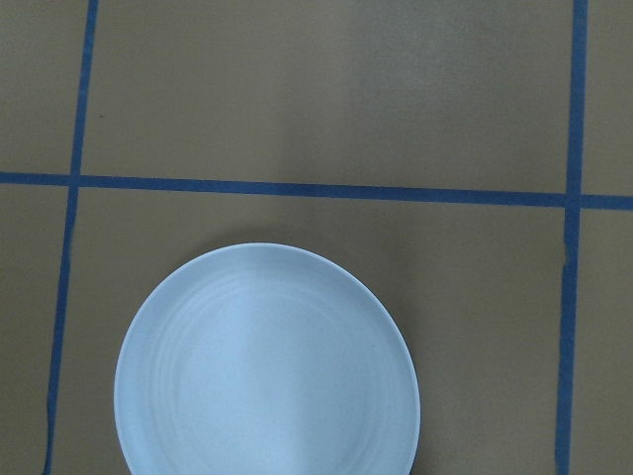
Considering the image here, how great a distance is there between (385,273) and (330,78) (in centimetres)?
16.2

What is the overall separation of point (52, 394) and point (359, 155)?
332 mm

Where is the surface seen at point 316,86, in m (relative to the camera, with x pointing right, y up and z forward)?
(-0.001, 0.121, 0.369)

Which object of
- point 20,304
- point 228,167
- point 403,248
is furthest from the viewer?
point 20,304

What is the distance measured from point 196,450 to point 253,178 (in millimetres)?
222

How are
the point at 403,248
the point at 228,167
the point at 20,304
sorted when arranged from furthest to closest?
the point at 20,304
the point at 228,167
the point at 403,248

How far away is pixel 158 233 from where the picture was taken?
0.387 metres

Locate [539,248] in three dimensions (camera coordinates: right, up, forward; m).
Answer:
(0.162, -0.009, 0.333)

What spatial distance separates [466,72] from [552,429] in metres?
0.270

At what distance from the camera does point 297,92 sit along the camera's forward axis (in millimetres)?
372

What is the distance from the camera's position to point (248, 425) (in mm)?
359

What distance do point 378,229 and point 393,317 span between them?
6.9 cm

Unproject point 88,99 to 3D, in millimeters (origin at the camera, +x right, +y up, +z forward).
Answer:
(-204, 121, 406)

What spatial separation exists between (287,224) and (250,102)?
106 mm

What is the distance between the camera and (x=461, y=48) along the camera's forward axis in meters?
0.351

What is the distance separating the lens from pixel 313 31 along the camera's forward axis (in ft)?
1.223

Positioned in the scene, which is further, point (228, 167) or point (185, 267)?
point (228, 167)

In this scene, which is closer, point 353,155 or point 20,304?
point 353,155

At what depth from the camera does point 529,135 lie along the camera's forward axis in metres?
0.339

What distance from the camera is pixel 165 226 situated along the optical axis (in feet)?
1.268

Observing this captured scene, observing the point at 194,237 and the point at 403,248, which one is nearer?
the point at 403,248

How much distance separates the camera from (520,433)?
1.078ft

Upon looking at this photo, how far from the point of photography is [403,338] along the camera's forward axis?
12.60 inches
